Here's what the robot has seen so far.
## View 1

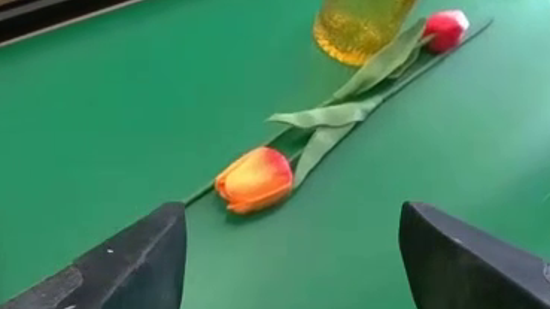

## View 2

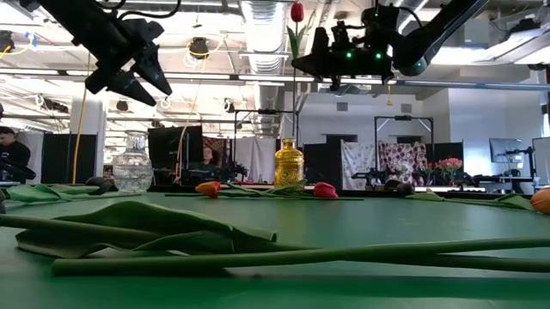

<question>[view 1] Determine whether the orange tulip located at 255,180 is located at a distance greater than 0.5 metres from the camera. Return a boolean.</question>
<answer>false</answer>
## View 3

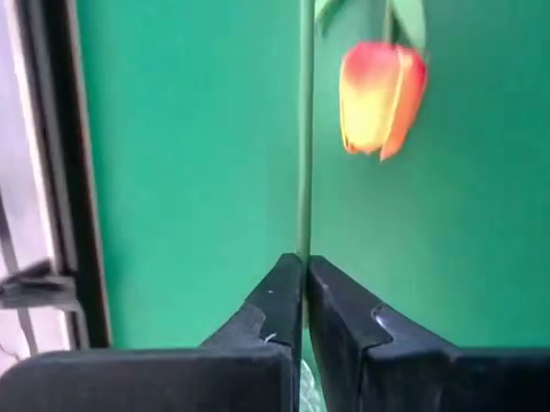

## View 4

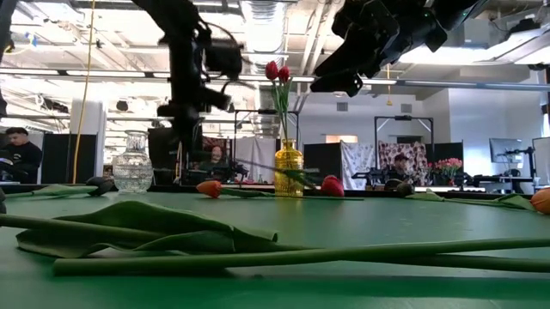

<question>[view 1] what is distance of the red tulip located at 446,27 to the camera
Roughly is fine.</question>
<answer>The estimated depth of the red tulip located at 446,27 from the camera is 0.40 metres.</answer>
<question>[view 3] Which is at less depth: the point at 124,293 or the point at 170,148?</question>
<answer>Between the point at 170,148 and the point at 124,293, the nearer to the camera turns out to be the point at 170,148.</answer>
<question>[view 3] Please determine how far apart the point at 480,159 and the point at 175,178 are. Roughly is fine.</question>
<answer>The distance separating the point at 480,159 and the point at 175,178 is roughly 0.16 metres.</answer>
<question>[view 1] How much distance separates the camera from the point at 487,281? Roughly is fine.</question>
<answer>In camera coordinates, the point at 487,281 has a depth of 0.07 metres.</answer>
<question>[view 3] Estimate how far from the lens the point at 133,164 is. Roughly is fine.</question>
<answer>Along the camera's viewing axis, the point at 133,164 is 0.22 metres out.</answer>
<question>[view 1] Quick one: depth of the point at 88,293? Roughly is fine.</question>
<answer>In camera coordinates, the point at 88,293 has a depth of 0.06 metres.</answer>
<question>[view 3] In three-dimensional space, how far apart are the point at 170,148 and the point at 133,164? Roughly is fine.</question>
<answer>The distance of the point at 170,148 from the point at 133,164 is about 0.03 metres.</answer>
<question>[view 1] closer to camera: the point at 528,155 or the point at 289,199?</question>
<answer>Of the point at 528,155 and the point at 289,199, the lower depth value goes to the point at 289,199.</answer>
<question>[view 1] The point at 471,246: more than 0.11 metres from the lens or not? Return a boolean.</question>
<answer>false</answer>
